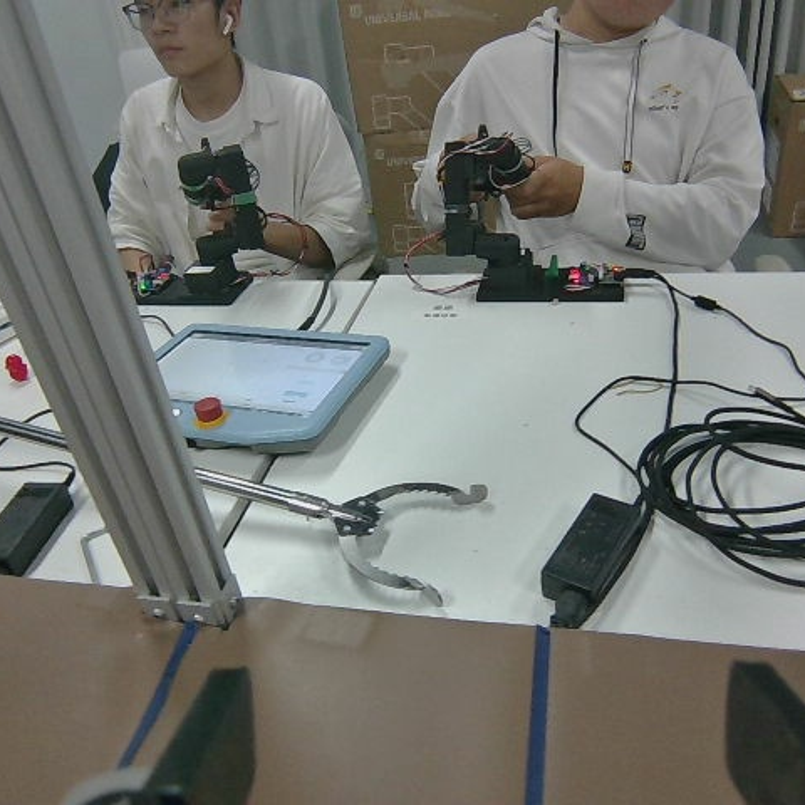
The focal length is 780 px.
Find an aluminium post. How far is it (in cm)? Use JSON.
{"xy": [74, 336], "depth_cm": 41.2}
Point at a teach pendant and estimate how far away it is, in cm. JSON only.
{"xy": [265, 378], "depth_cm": 88.3}
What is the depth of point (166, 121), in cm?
139.9
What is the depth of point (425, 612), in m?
0.622
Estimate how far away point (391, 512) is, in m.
0.725
